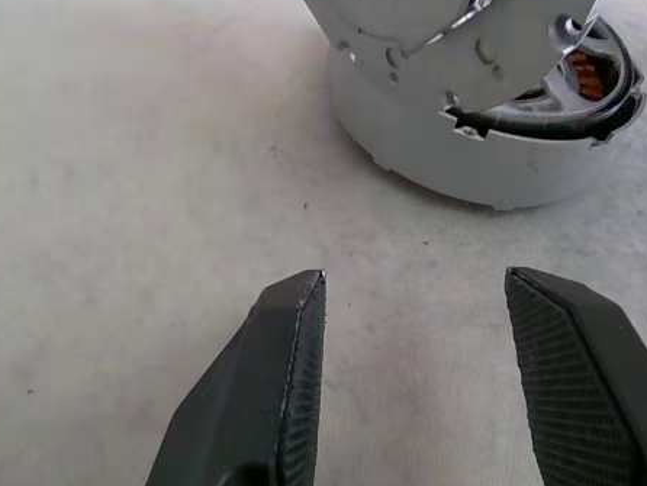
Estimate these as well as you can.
From the viewpoint of this photo, the point at x=605, y=237 is 14 centimetres away.
Measured from the camera, the housing wall near x=469, y=163 is 13 centimetres away.
From where the picture was taken, the point at x=22, y=148 is about 15 centimetres away.
The distance from the point at x=605, y=237 to the housing wall near x=469, y=163 is 4 centimetres.
The estimated distance from the point at x=589, y=58 to the point at x=447, y=428 is 10 centimetres.
From where the picture was taken, the point at x=502, y=60 is about 10 centimetres away.
Ranking the point at x=589, y=58 and the point at x=447, y=428 by depth, the farther comes out as the point at x=589, y=58.
